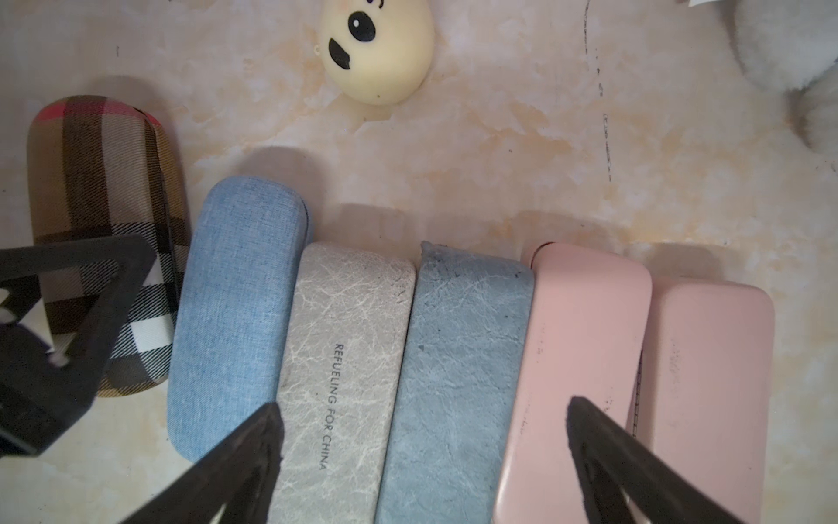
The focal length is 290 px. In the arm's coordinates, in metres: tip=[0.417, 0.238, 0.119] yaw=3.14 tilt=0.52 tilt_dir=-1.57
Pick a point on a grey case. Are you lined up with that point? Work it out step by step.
Grey case: pixel (350, 346)
Going straight down, the gripper lands at: (422, 361)
Gap right in the picture ≈ -0.042 m
Gap up in the picture ≈ 0.008 m
Picture right, in the arm's axes = (cos(yaw), sin(yaw)) = (cos(3.14), sin(3.14)) = (-1.000, 0.002)
Picture up, in the arm's axes = (-sin(yaw), cos(yaw)) = (-0.002, -1.000)
Move = gap right × picture right + gap up × picture up = -0.042 × (-1.000, 0.002) + 0.008 × (-0.002, -1.000) = (0.042, -0.008) m
Goal = tip + move = (0.417, 0.238) + (0.042, -0.008) = (0.459, 0.230) m
Length of the move = √(0.042² + (-0.008)²) = 0.043 m
Lined up (within 0.02 m)? 0.043 ≥ 0.02, so no
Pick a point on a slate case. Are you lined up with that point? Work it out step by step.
Slate case: pixel (457, 363)
Going straight down, the gripper lands at: (422, 361)
Gap right in the picture ≈ 0.020 m
Gap up in the picture ≈ -0.001 m
Picture right, in the arm's axes = (cos(yaw), sin(yaw)) = (cos(3.14), sin(3.14)) = (-1.000, 0.002)
Picture up, in the arm's axes = (-sin(yaw), cos(yaw)) = (-0.002, -1.000)
Move = gap right × picture right + gap up × picture up = 0.020 × (-1.000, 0.002) + (-0.001) × (-0.002, -1.000) = (-0.020, 0.001) m
Goal = tip + move = (0.417, 0.238) + (-0.020, 0.001) = (0.397, 0.239) m
Length of the move = √((-0.020)² + 0.001²) = 0.02002 m
Lined up (within 0.02 m)? 0.02002 ≥ 0.02, so no
